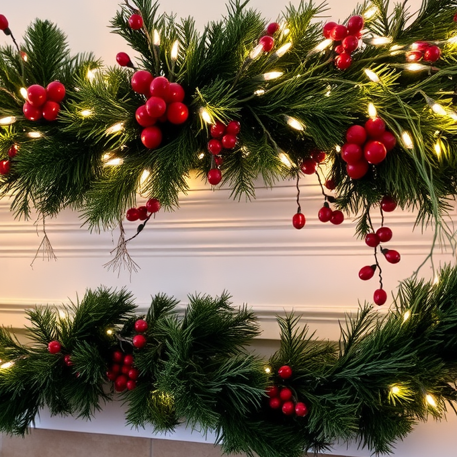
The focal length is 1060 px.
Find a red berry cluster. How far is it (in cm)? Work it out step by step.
Position in the image: (385, 252)
Opposite edges: (376, 305), (386, 195)
Span in pixels = √((386 − 376)² + (305 − 195)²) = 110 px
True span ≈ 13.5 cm
Distance = focal length × true span ÷ span in pixels = 1060 × 13.5 ÷ 110 = 130.1 cm
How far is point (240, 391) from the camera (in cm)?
134.9
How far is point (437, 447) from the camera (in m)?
1.411
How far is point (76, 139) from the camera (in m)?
1.367
